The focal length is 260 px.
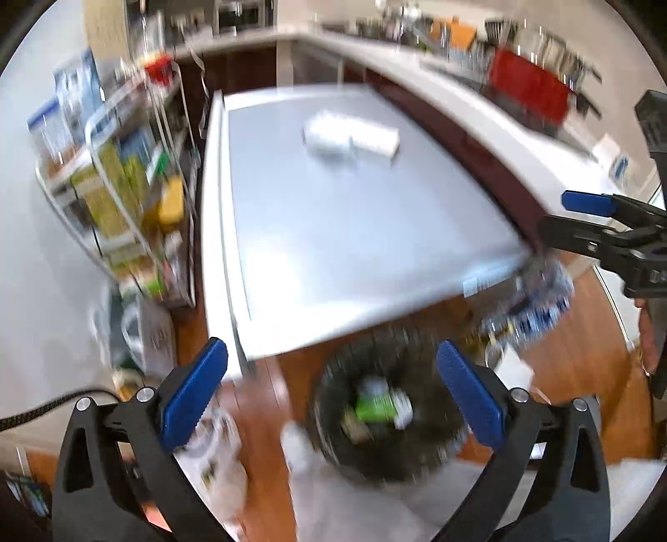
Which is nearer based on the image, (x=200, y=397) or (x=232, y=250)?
(x=200, y=397)

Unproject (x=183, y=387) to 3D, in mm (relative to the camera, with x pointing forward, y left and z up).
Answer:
(68, 49, -38)

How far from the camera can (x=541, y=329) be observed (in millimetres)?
716

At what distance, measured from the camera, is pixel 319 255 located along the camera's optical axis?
24.4 cm

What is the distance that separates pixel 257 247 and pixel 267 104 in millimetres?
389

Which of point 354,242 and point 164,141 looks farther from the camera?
point 164,141

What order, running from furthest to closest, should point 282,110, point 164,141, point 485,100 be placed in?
1. point 164,141
2. point 282,110
3. point 485,100

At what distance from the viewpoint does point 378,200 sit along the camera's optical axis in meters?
0.29

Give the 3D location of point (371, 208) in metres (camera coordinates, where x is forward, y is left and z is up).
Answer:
(0.284, -0.046, 0.074)

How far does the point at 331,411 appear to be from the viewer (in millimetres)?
394

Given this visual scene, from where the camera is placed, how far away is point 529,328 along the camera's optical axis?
700 millimetres

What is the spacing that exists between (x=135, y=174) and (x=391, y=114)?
65.9cm

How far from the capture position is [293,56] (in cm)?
98.3

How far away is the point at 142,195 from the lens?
554mm

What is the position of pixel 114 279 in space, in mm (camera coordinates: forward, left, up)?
(575, 664, -21)

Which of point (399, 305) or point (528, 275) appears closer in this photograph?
point (399, 305)

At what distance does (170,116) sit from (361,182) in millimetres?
1144

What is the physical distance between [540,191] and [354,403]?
51.9cm

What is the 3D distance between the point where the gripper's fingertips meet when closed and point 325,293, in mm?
94

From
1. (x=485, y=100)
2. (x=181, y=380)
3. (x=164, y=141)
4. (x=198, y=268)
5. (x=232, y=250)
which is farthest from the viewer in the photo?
(x=198, y=268)

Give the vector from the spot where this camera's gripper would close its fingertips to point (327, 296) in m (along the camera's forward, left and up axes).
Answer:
(0.091, 0.004, 0.014)

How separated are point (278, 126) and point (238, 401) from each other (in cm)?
83.2

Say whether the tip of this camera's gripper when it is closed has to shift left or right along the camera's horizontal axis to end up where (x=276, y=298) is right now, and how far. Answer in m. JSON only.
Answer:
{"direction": "left", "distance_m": 0.047}

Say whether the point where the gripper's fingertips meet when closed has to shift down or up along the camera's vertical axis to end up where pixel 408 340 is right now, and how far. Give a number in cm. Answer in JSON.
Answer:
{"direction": "down", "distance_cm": 8.6}

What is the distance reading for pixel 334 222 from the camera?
0.27 meters

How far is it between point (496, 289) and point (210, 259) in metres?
0.39

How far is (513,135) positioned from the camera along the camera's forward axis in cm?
22.0
